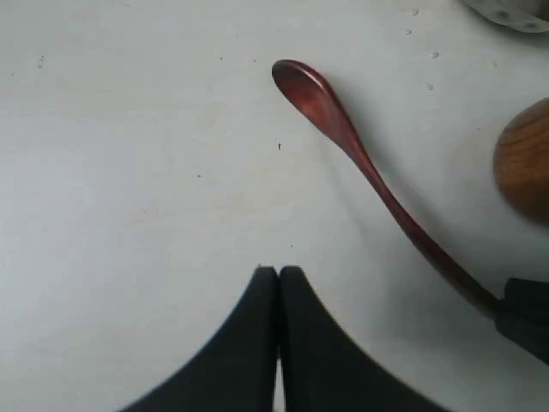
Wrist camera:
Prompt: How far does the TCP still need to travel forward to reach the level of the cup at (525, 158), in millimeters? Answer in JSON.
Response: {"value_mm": 103}

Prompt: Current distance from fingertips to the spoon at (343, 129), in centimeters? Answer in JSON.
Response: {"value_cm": 13.8}

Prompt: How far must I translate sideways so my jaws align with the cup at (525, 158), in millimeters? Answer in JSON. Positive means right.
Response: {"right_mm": 124}

